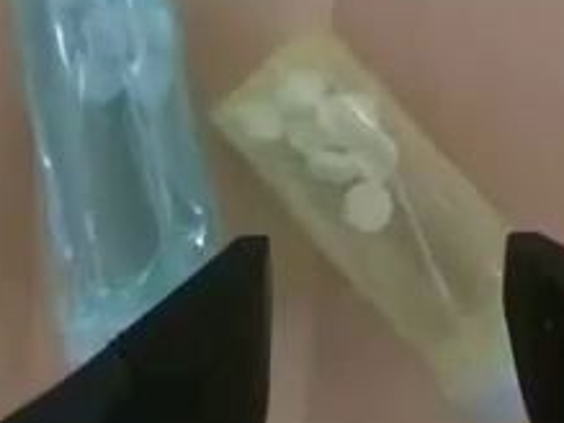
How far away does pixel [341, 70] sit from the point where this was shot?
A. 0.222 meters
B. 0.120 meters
B. 0.120 meters
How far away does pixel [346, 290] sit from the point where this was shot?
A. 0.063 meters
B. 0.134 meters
B. 0.134 meters
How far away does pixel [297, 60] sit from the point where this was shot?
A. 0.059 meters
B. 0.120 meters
B. 0.120 meters
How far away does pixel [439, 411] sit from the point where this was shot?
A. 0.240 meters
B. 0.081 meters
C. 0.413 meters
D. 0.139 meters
D. 0.139 meters
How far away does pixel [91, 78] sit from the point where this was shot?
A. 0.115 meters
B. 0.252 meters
A. 0.115 meters
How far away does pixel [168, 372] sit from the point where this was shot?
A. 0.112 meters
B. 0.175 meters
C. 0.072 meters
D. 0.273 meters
C. 0.072 meters
